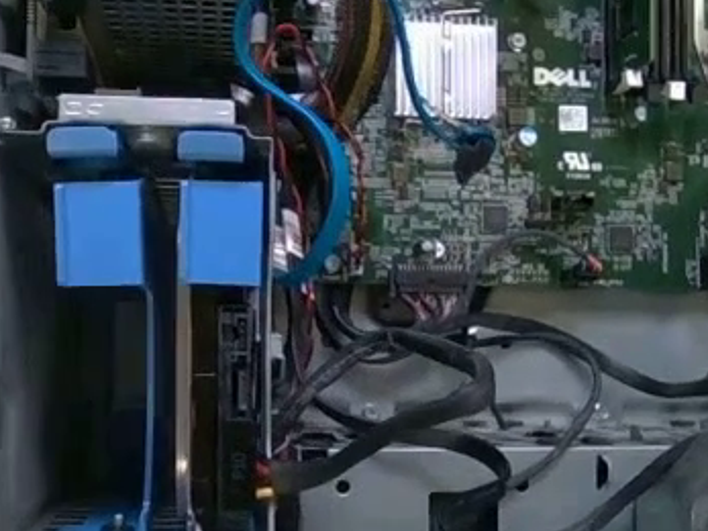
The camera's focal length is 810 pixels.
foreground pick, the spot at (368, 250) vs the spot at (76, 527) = spot at (76, 527)
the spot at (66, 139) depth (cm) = 20
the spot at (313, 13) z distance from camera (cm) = 35
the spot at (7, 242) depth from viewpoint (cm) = 20
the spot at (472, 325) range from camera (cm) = 35
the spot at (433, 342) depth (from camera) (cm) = 33
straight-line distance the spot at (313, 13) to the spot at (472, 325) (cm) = 15
